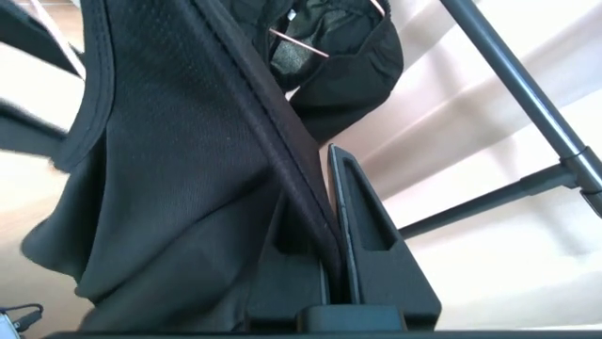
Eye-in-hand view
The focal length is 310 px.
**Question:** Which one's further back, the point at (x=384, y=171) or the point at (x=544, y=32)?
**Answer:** The point at (x=384, y=171)

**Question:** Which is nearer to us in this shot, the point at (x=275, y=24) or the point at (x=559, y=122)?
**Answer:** The point at (x=559, y=122)

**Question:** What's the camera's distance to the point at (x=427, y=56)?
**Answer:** 58.0 cm

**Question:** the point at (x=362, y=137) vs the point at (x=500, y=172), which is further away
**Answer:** The point at (x=362, y=137)

